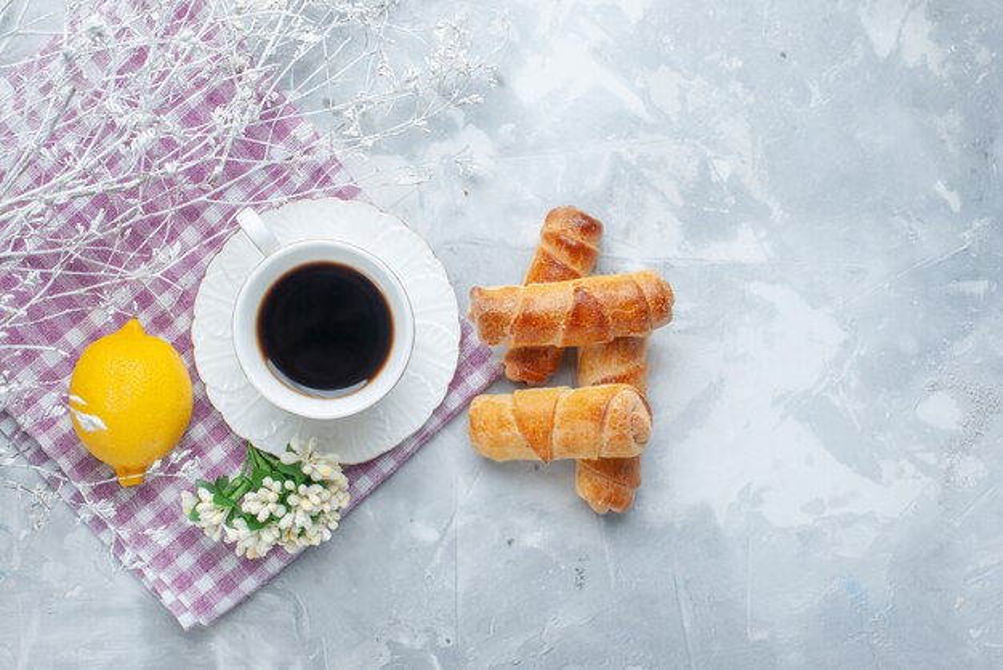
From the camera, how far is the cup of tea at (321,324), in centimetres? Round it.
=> 90cm
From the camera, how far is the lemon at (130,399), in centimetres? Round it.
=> 87cm
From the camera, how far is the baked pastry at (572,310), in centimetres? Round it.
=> 90cm
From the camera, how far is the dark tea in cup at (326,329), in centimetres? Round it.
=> 90cm
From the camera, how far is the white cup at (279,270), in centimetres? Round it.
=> 87cm
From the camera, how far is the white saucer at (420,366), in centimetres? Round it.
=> 92cm
